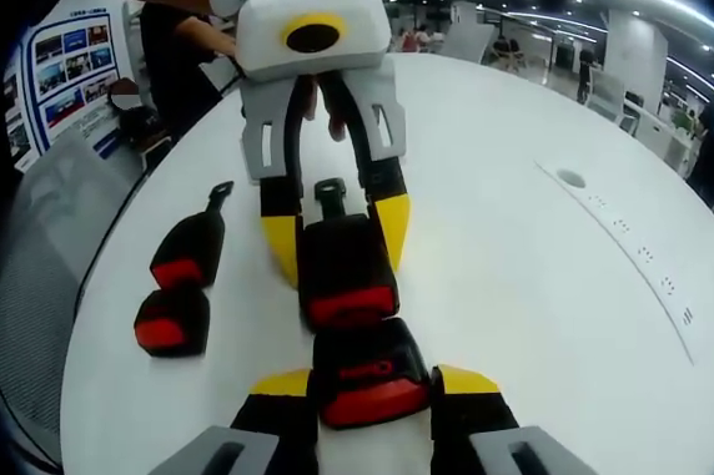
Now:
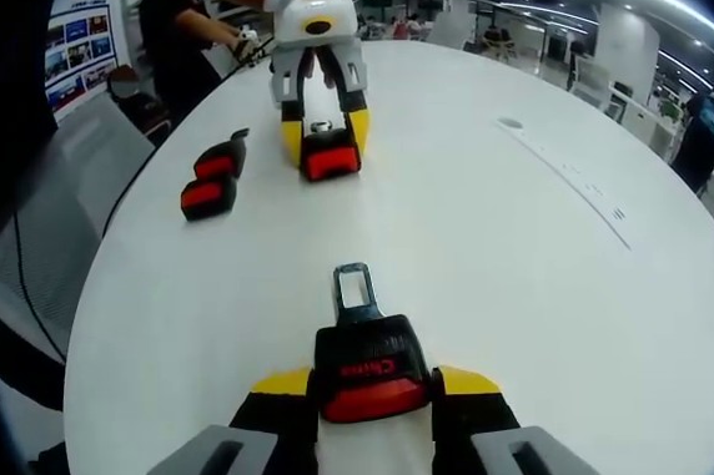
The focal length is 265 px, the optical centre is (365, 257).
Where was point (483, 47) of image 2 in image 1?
[493, 58]
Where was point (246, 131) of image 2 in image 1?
[229, 187]
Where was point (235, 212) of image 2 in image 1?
[209, 361]
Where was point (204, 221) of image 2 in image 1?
[172, 361]
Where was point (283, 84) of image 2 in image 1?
[263, 140]
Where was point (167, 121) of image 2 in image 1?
[168, 138]
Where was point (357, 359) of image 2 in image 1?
on the gripper
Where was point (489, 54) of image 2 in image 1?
[499, 65]
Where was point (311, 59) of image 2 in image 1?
[310, 94]
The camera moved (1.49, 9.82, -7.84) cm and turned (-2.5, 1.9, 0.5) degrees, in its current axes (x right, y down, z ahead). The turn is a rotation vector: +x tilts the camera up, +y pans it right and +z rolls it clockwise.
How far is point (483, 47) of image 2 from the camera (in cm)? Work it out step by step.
In image 1: (493, 58)
Lens distortion: too large to triangulate
Depth by eye ≈ 303.7 cm
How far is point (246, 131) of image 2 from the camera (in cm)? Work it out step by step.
In image 1: (229, 187)
Lens distortion: too large to triangulate
Depth by eye ≈ 33.3 cm
